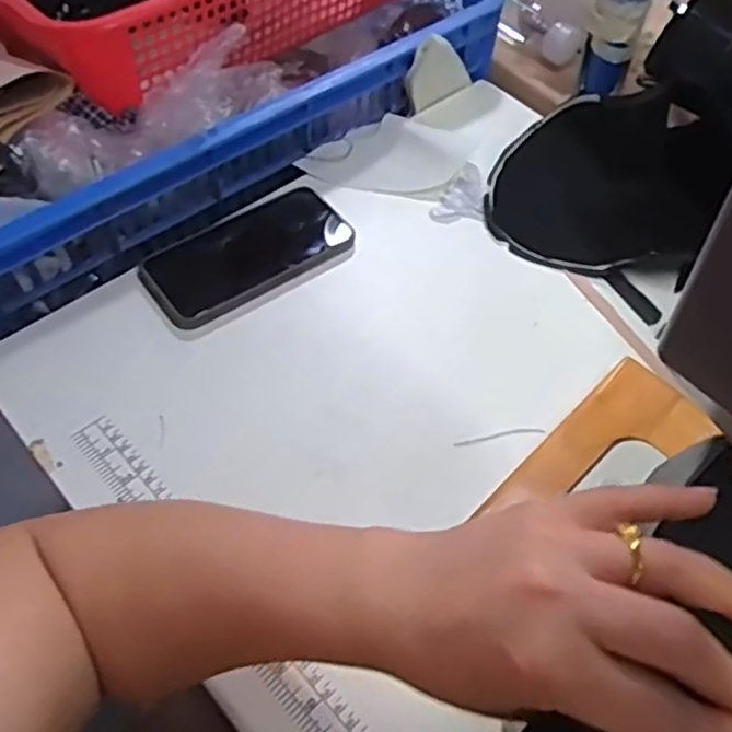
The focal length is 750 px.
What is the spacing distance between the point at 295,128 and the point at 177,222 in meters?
0.13

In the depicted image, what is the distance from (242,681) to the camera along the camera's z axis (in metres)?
0.42

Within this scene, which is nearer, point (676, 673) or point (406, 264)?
point (676, 673)

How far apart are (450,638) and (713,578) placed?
0.09m

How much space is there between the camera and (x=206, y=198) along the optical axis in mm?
634

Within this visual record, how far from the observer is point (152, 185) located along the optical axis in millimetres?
570

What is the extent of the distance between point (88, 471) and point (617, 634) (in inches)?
14.32

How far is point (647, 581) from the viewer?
24.8cm

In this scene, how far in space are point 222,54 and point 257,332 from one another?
0.846ft

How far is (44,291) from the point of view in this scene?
1.936ft

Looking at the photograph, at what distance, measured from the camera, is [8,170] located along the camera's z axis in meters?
0.55

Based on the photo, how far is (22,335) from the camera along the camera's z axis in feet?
1.78

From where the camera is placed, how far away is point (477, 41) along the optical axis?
0.71 meters

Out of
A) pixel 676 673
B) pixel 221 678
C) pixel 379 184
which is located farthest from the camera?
pixel 379 184

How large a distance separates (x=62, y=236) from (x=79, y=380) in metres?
0.11

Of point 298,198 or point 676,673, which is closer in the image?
point 676,673

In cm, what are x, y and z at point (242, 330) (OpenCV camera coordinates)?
(-8.9, -2.6, 55.0)

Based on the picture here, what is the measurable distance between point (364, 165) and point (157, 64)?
0.19 metres

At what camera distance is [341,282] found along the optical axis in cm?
58.0

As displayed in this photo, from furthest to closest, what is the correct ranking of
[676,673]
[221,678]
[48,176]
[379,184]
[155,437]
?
[379,184]
[48,176]
[155,437]
[221,678]
[676,673]

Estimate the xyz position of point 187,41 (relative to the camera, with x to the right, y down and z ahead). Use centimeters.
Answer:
(-14.4, -26.4, 60.5)

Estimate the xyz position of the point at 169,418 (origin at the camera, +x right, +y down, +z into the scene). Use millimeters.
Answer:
(-130, 34, 511)

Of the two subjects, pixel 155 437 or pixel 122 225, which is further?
pixel 122 225
